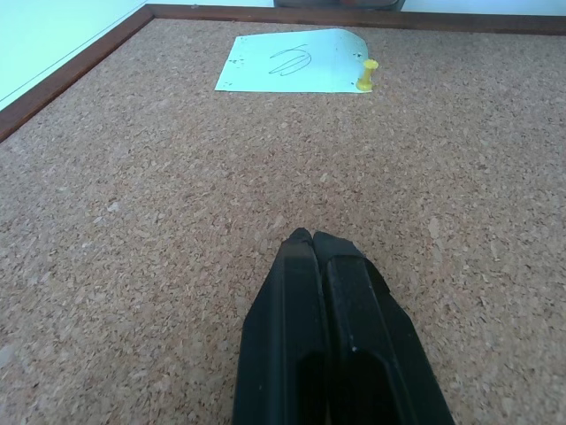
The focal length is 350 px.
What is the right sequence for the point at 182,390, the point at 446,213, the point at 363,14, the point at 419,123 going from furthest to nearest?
the point at 363,14 → the point at 419,123 → the point at 446,213 → the point at 182,390

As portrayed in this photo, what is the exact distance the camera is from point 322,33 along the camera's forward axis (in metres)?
0.205

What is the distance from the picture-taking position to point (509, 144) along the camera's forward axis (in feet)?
0.432

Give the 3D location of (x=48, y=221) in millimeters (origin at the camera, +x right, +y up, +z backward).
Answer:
(-85, -3, -125)

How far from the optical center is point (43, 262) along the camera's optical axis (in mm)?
114

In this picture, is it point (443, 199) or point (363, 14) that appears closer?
point (443, 199)

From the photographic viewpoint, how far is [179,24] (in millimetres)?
231

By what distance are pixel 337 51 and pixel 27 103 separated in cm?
16.5

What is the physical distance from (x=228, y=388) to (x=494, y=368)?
65 millimetres

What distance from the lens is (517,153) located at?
0.128 metres

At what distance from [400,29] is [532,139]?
108 mm

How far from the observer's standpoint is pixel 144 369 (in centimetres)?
8.9

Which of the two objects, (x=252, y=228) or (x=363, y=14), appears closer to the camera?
(x=252, y=228)

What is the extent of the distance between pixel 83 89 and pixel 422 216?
0.598 ft

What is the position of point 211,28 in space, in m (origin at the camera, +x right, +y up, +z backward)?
(-0.046, 0.120, -0.222)

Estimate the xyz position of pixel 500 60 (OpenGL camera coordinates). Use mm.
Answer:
(108, 76, -170)

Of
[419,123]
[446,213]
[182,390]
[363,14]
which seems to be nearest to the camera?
[182,390]

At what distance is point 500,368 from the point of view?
83 mm

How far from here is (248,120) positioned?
15.4 centimetres

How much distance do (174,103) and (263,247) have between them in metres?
0.099

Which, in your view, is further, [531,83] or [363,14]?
[363,14]

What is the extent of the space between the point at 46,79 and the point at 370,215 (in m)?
0.194

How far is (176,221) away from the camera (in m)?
0.120
